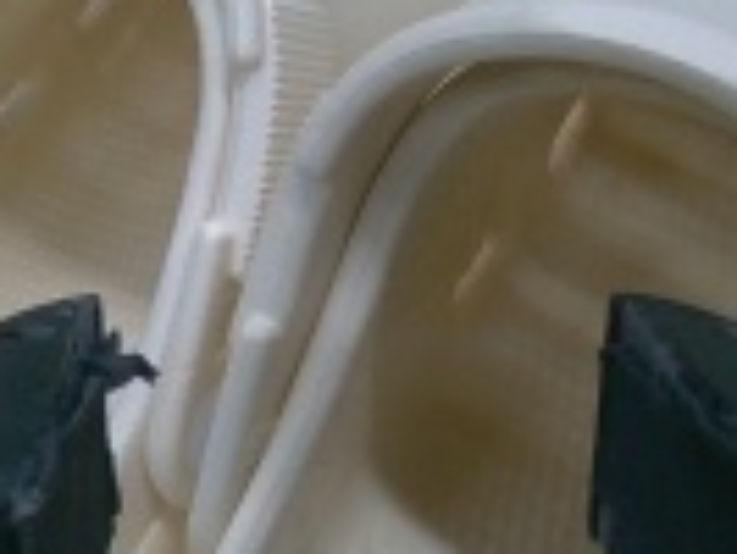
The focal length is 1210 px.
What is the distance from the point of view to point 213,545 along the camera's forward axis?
0.15 meters

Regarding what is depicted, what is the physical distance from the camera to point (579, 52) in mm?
114

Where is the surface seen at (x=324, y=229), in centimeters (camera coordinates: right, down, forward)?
(-0.5, -0.5, 14.0)

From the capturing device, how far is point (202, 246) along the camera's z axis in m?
0.16

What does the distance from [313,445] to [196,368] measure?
19 mm

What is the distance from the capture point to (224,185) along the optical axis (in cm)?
15.6

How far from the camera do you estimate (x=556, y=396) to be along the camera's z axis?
217mm

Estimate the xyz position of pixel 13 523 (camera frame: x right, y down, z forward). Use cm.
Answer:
(-2.1, 1.5, 7.0)

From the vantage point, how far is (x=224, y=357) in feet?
0.53

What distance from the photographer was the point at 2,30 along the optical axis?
20.4cm

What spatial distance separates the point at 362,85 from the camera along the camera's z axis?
12.7 centimetres

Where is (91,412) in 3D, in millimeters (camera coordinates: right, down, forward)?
(-20, 10, 86)

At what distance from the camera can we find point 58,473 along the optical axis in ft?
0.25

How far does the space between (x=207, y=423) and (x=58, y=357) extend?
0.239ft
